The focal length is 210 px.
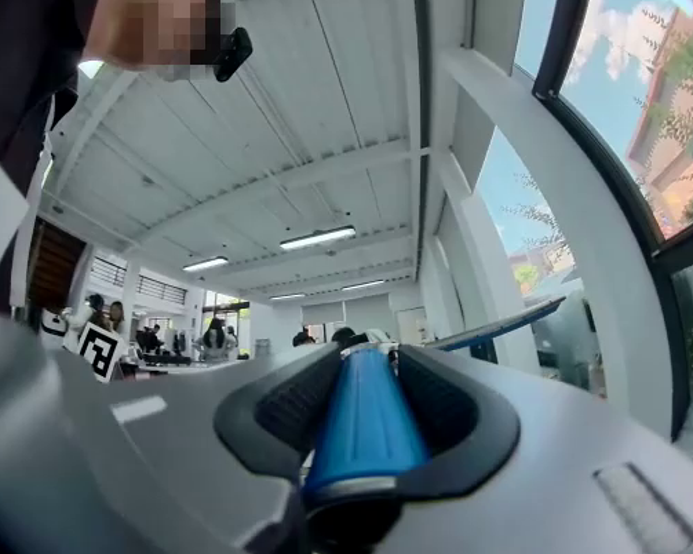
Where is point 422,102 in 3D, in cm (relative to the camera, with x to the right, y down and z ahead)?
(60.6, -143.4, 128.8)

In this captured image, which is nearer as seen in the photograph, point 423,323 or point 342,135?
point 342,135

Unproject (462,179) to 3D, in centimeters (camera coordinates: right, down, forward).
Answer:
(95.3, -78.7, 143.6)

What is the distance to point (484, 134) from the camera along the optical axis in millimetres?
911

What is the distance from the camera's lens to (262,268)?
4258 millimetres

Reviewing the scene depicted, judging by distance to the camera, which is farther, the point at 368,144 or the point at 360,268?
the point at 360,268

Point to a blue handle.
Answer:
(363, 426)

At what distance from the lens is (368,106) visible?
4.762ft

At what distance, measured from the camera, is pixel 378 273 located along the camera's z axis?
4400 millimetres

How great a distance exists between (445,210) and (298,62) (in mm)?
2310

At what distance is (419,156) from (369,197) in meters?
1.033

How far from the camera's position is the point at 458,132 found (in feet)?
4.159

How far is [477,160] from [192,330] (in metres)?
5.601

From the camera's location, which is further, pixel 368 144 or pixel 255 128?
pixel 368 144

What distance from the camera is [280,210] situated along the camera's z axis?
280.7 centimetres

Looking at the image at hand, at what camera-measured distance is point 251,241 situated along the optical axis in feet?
11.809

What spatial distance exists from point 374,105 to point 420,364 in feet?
6.724

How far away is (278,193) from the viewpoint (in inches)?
97.35
